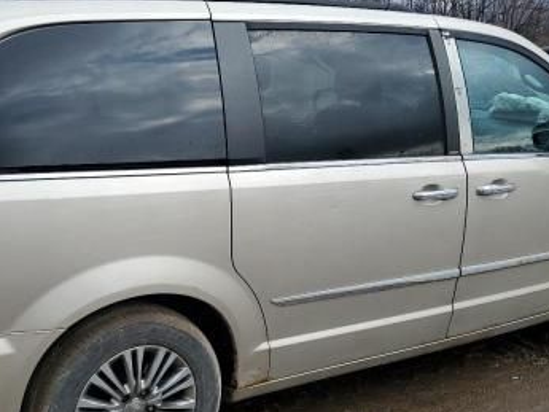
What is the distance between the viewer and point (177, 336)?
3.00m

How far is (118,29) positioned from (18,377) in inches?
49.0

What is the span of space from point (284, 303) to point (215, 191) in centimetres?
55

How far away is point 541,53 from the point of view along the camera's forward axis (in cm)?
428

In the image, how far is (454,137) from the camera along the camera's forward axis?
3794 millimetres

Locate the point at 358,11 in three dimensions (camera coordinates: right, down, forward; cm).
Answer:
(36, -83, 367)

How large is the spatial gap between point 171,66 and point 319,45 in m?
0.71

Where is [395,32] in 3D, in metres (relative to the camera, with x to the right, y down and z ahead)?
(0.52, -0.75, 3.73)

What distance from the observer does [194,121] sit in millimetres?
3040

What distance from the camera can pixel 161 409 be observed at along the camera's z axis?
9.95 feet

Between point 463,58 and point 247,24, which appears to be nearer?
point 247,24

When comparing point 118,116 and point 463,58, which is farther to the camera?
point 463,58

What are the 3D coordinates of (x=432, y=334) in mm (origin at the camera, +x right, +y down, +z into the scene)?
(716, 589, 3849)

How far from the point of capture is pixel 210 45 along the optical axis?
10.3ft

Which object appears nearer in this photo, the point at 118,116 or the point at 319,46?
the point at 118,116

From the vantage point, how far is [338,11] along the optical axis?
3.58 metres

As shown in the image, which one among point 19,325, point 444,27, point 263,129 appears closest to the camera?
point 19,325

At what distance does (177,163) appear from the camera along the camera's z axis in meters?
2.97

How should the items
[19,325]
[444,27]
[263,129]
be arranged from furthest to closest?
[444,27] > [263,129] > [19,325]

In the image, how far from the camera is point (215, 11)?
126 inches

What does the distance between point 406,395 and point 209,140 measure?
1.76m

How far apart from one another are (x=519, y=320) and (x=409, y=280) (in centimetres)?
93

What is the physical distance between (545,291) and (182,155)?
2209 mm
